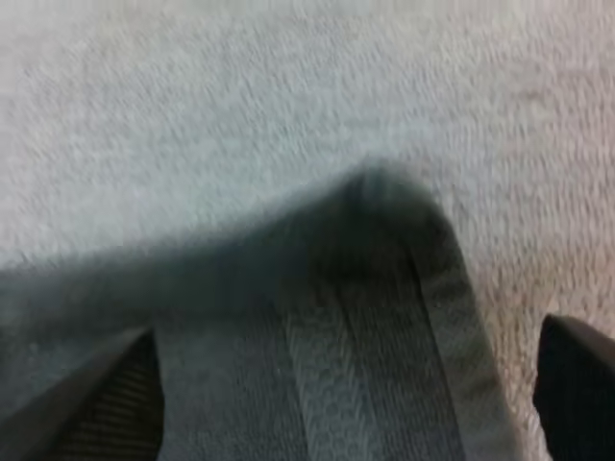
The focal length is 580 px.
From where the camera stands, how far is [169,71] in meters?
0.259

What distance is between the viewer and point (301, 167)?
231mm

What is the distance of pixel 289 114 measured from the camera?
0.238 metres

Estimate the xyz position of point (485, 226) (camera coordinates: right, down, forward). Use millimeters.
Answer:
(60, -5, 206)

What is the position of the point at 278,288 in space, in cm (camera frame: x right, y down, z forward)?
(-1.4, 1.8, 21.9)

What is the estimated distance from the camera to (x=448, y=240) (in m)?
0.209

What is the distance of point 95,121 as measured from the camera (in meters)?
0.265

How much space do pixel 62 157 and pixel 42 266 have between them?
5.0cm

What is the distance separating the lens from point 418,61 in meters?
0.226

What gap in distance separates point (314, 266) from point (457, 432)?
0.076 m

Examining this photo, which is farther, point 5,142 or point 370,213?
point 5,142

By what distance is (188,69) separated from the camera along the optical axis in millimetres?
256

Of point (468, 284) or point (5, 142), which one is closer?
point (468, 284)

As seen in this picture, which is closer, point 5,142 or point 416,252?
point 416,252

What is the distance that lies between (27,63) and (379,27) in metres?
0.172

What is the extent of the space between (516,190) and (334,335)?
8.2 centimetres

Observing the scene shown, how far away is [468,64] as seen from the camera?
0.220 metres

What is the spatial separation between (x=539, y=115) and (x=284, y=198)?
98 mm

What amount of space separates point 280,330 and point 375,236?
0.049m

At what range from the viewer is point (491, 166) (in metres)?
0.210

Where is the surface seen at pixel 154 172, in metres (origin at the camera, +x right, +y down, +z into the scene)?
(-0.068, -0.029, 0.251)
